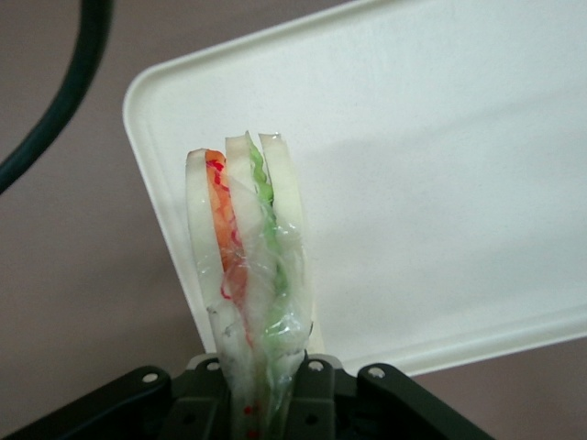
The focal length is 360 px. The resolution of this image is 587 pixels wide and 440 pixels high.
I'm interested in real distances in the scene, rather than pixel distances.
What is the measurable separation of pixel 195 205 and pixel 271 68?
0.153m

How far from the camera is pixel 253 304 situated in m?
0.119

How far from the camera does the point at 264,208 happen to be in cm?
13.0

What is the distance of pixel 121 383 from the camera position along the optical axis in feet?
0.350

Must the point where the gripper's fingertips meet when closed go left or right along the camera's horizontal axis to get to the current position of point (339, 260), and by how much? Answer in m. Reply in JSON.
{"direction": "right", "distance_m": 0.045}

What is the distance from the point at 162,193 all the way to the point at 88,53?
0.107 m

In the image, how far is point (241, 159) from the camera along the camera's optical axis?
0.134 meters

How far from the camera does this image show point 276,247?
0.421ft

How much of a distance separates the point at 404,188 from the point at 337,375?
0.170 metres

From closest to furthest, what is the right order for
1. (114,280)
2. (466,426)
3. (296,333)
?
(466,426) < (296,333) < (114,280)

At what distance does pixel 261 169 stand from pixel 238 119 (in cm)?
12.6

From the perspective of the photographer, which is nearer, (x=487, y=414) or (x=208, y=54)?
(x=208, y=54)

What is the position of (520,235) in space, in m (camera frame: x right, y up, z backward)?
(0.163, -0.008, -0.257)

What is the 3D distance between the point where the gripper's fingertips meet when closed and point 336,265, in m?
0.113

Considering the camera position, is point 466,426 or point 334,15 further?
point 334,15

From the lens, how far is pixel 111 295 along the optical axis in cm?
28.1

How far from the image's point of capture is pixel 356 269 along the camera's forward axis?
26.7cm

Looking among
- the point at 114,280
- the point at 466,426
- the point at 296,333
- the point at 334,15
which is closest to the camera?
the point at 466,426

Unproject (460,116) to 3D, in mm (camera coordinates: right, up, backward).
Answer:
(113, 74, -243)

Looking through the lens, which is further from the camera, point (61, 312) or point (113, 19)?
point (61, 312)

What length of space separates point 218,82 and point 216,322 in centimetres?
18.3

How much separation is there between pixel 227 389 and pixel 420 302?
0.195m

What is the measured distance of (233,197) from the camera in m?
0.129

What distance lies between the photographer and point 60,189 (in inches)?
10.44

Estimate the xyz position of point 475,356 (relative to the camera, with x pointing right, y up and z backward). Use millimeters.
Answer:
(139, -101, -273)

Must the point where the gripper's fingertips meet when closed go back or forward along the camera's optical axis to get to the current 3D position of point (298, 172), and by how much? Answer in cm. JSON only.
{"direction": "forward", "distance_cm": 9.1}

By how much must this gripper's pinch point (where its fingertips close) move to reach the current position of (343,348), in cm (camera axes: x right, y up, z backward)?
(4.9, -4.5, -11.6)
